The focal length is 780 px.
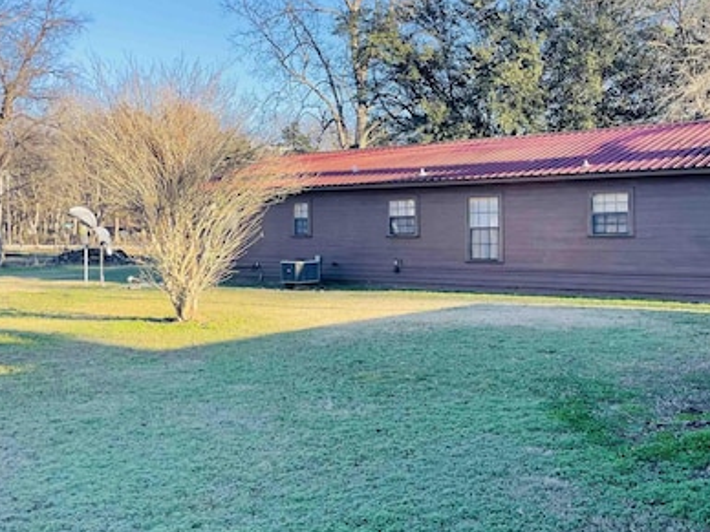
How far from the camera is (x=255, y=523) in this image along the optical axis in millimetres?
3565

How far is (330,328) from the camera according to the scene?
402 inches

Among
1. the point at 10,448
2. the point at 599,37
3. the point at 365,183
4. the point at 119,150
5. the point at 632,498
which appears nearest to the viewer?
the point at 632,498

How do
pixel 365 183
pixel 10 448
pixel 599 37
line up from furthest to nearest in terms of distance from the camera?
pixel 599 37, pixel 365 183, pixel 10 448

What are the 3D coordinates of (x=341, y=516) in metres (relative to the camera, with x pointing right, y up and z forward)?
(-0.06, -1.14, 3.60)

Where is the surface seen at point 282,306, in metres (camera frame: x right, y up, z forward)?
(-1.21, -0.67, 13.37)

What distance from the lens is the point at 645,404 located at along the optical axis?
5420 millimetres

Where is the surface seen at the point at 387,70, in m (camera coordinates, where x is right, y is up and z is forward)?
(1.17, 7.08, 27.94)

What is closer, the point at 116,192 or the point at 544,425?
the point at 544,425

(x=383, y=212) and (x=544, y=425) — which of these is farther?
(x=383, y=212)

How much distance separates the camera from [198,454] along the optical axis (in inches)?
183

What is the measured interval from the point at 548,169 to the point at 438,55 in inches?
512

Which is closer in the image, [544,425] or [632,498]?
[632,498]

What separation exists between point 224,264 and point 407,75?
1774 centimetres

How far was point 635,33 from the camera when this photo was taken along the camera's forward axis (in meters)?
24.9

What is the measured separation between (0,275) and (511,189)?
615 inches

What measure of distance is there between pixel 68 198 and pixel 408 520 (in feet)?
92.8

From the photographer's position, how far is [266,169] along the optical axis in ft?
38.0

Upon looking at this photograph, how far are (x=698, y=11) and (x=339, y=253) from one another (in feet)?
49.7

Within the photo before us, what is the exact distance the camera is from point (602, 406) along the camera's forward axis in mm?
5433

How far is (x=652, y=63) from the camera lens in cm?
2466

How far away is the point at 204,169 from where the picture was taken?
34.9 feet

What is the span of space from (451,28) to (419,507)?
82.9ft
